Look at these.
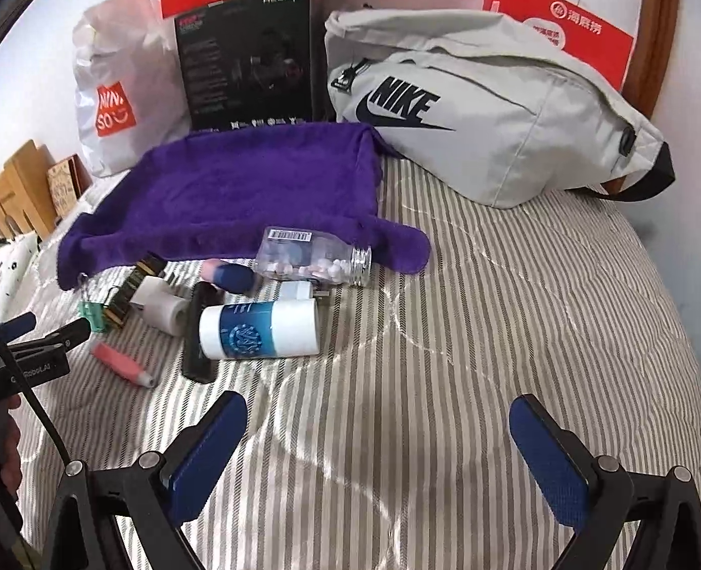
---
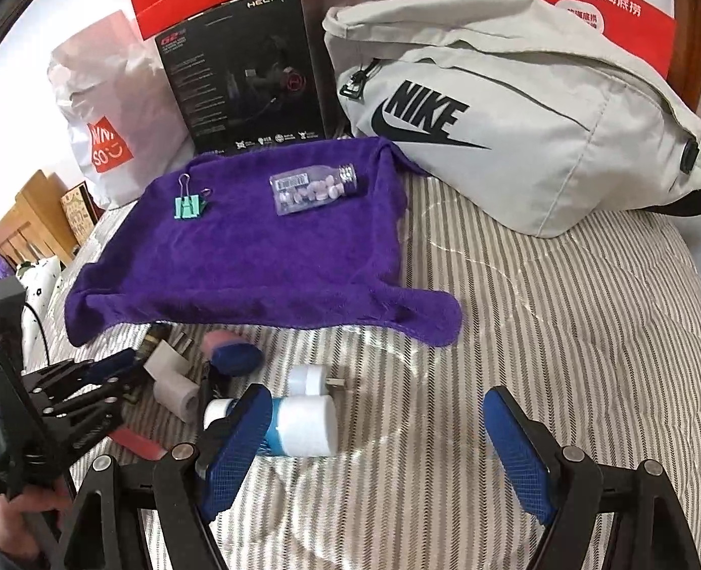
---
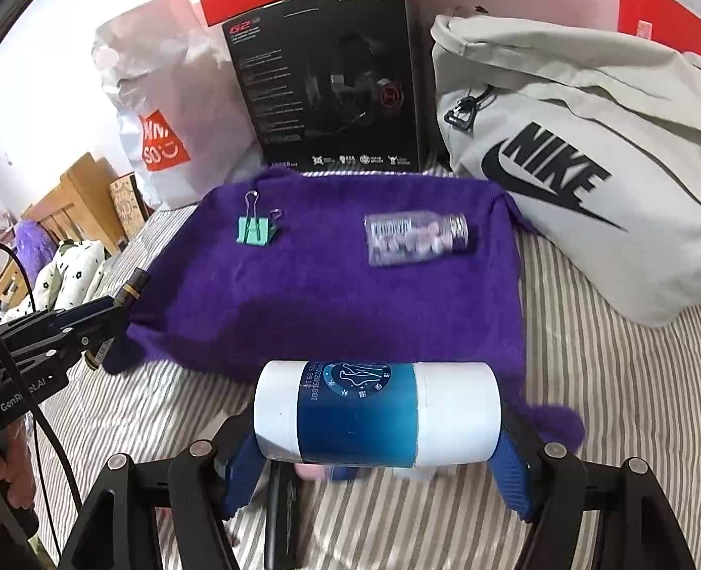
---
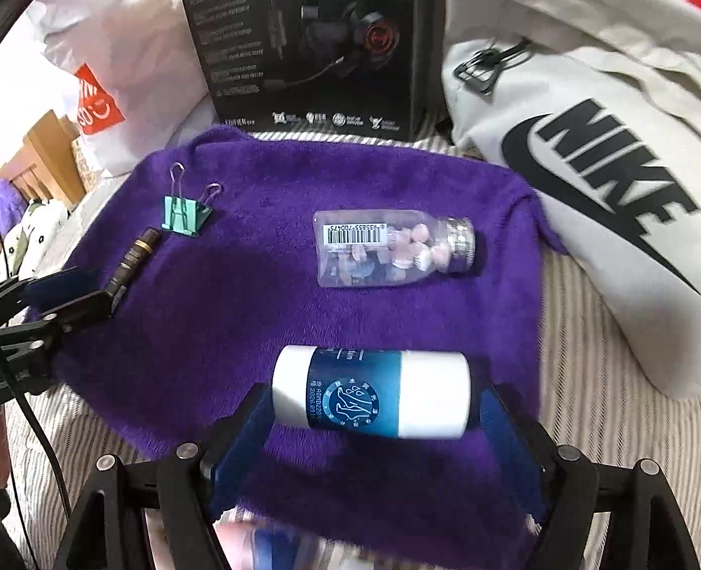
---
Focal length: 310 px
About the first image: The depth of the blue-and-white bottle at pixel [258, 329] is 17.7 cm.
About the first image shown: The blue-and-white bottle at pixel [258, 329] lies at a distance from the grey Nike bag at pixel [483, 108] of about 26.4 cm.
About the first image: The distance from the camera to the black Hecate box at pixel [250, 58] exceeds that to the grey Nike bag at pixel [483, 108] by 10.5 cm.
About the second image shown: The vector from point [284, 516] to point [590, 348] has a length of 23.7 cm.
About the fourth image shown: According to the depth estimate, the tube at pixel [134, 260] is 19.7 cm from the camera.
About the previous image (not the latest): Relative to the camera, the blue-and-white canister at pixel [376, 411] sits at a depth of 8.1 cm.
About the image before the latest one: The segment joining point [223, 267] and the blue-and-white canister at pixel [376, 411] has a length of 26.0 cm.
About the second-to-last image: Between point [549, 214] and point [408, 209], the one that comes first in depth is point [549, 214].
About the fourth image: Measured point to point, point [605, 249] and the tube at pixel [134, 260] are 30.9 cm apart.
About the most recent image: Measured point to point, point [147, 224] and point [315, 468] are 23.5 cm apart.
